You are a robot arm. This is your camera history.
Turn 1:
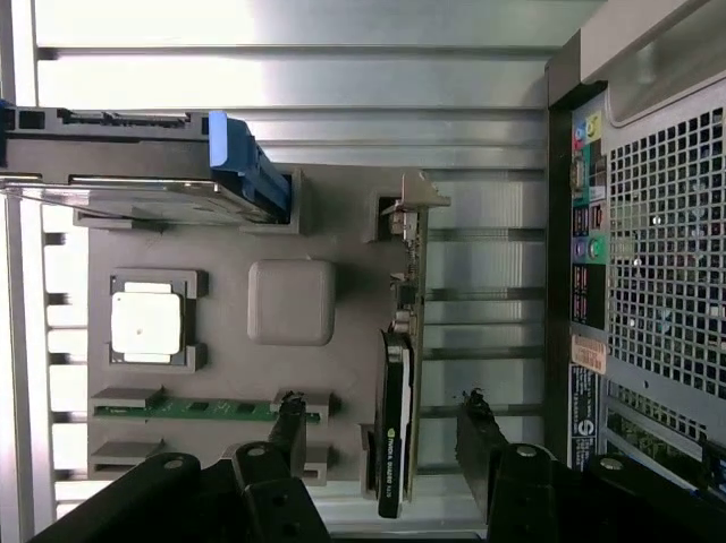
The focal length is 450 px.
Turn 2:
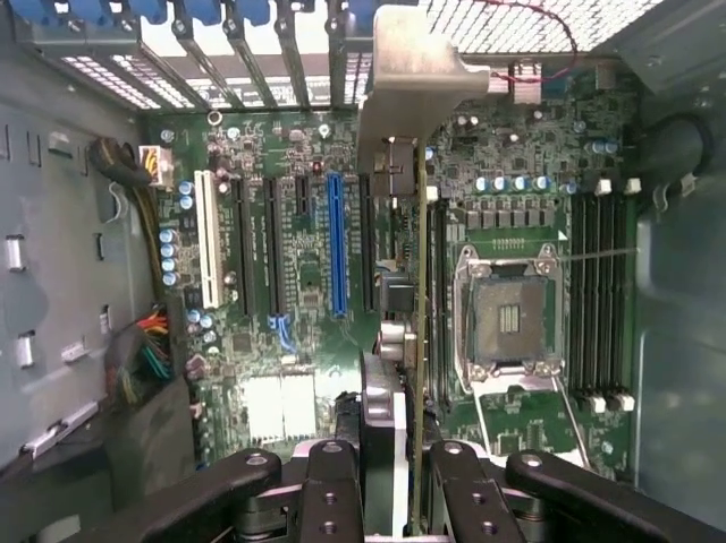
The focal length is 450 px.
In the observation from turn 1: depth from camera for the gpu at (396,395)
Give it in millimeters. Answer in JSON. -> {"result_mm": 217}
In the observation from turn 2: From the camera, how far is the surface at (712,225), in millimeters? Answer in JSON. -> {"result_mm": 244}
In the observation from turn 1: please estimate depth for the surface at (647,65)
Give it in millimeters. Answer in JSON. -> {"result_mm": 213}
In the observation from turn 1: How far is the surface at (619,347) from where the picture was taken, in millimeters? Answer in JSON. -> {"result_mm": 231}
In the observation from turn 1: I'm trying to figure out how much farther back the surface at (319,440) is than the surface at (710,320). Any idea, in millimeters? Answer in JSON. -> {"result_mm": 121}
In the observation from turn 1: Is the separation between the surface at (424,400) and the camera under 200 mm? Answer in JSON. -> {"result": false}
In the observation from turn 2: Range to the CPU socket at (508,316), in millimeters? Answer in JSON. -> {"result_mm": 307}
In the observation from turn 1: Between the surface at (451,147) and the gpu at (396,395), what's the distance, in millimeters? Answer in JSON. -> {"result_mm": 168}
